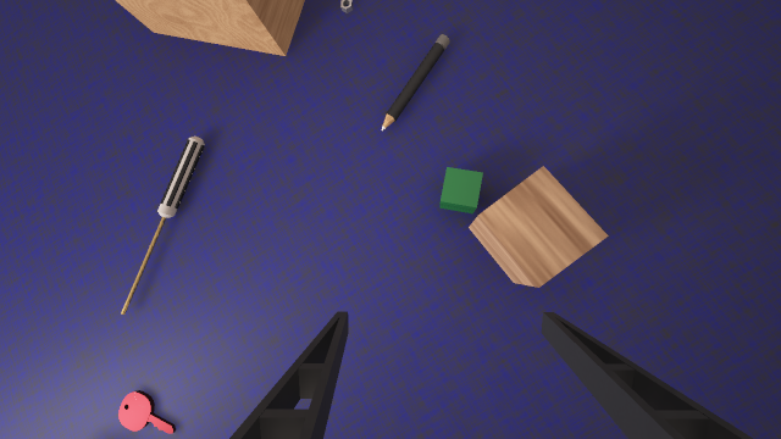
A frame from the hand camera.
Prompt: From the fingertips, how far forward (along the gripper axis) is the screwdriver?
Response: 159 mm

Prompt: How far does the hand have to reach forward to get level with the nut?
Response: 203 mm

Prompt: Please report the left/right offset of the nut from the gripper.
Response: 57 mm to the left

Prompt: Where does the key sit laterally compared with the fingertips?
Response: 212 mm to the left

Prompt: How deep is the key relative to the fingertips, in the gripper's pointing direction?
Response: 112 mm

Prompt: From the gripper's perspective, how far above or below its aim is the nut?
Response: 183 mm up

